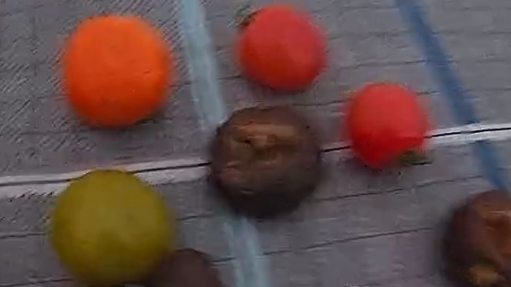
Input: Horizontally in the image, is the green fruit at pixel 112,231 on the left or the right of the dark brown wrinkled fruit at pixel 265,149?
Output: Left.
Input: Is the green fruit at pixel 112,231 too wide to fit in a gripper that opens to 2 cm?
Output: Yes.
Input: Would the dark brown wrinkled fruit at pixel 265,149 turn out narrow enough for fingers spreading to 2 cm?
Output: No.
